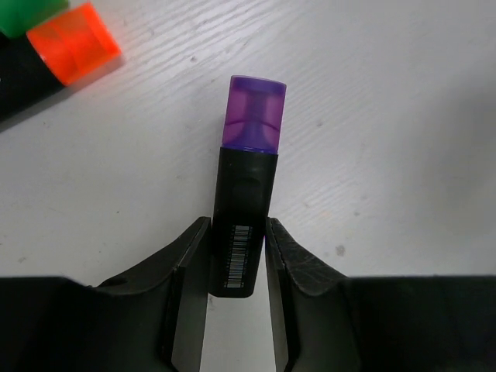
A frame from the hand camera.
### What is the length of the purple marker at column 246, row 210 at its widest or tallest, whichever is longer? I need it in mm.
104 mm

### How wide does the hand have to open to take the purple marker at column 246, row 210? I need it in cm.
2.6 cm

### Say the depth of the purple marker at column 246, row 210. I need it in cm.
14.1 cm

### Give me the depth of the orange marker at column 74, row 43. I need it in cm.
13.7 cm

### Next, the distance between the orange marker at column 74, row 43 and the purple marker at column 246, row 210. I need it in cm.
11.0 cm

